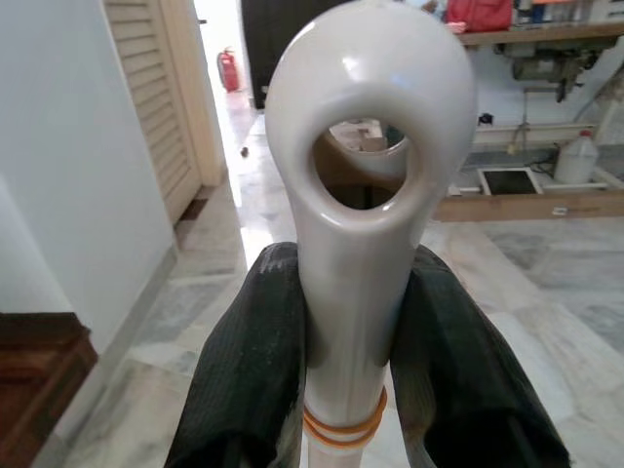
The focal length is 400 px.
Which of pixel (x=386, y=322) and pixel (x=121, y=363) is at the greater distance from the camera? -> Pixel (x=121, y=363) is the more distant one.
How far is pixel (x=332, y=308) from me, looking through this camera, in inches? -> That's 2.9 inches.
I wonder if pixel (x=325, y=278) is further away from the camera than pixel (x=35, y=413). Reply YES or NO. -> NO
the camera and pixel (x=316, y=300) more than 1.4 inches apart? Reply YES or NO. -> YES
Pixel (x=347, y=331): less than 1 inch from camera? Reply YES or NO. -> NO
